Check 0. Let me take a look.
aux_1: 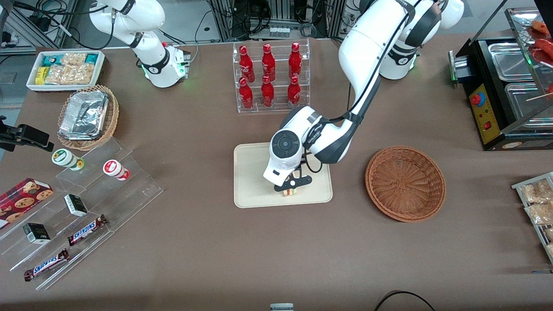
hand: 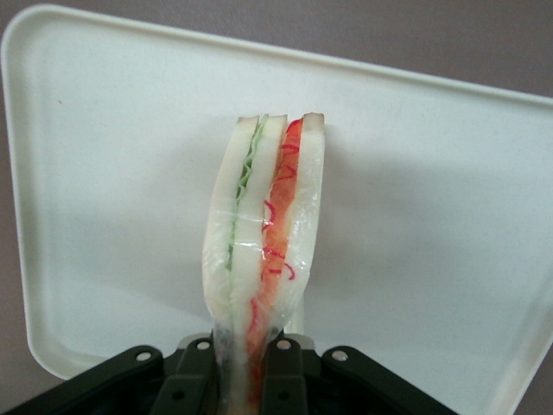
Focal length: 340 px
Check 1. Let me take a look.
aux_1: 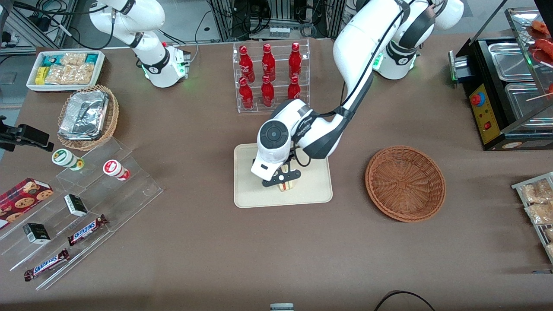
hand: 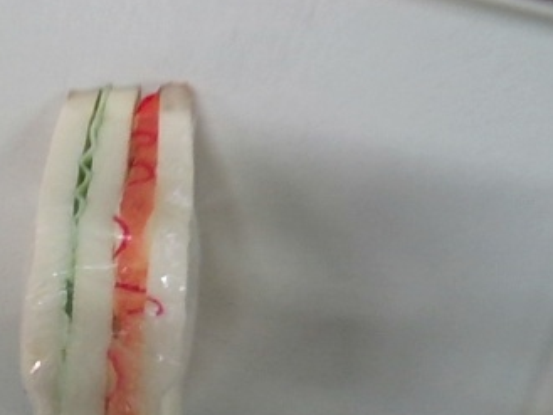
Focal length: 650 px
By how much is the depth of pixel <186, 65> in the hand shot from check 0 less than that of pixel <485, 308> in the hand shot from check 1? 77 millimeters.
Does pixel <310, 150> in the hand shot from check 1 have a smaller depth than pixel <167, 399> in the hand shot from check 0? Nope.
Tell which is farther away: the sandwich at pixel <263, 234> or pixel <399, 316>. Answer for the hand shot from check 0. Pixel <399, 316>.
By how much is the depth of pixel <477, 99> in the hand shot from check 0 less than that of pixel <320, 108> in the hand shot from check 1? 52 millimeters.
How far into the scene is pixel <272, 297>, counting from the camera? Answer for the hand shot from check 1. About 266 millimeters.
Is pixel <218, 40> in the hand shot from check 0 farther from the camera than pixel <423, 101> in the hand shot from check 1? Nope.
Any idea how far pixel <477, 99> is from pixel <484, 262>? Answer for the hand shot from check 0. About 108 millimeters.
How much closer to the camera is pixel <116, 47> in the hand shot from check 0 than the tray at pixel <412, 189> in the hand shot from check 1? 63 millimeters.
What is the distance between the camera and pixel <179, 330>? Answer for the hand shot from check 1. About 190 millimeters.
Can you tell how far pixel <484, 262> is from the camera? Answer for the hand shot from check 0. About 228 millimeters.
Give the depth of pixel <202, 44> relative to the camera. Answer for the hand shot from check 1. About 237 millimeters.
